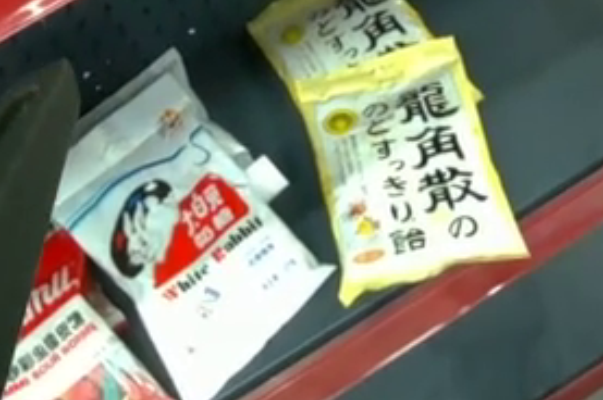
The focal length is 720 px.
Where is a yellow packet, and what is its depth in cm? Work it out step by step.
Position in the image: (423, 220)
Opposite edges: (323, 189), (487, 146)
Size in the image = sqrt((487 - 323)^2 + (189 - 146)^2) = 170 px
Physical size: about 12.5 cm
Depth = focal length * physical size / size in the image = 720 * 12.5 / 170 = 52.9 cm
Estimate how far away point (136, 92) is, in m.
0.62
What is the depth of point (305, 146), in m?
0.58
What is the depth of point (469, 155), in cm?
52.1
